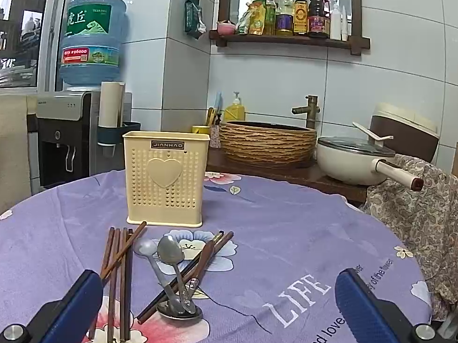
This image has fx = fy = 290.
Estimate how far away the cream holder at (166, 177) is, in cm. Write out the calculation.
Actual size ≈ 12.9 cm
Opposite edges: (126, 176), (203, 180)
Size in pixels = √((203 − 126)² + (180 − 176)²) = 77 px
Depth = focal length × actual size ÷ size in pixels = 290 × 12.9 ÷ 77 = 48.6 cm
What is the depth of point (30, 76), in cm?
103.5
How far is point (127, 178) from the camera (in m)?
0.468
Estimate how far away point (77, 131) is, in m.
0.947
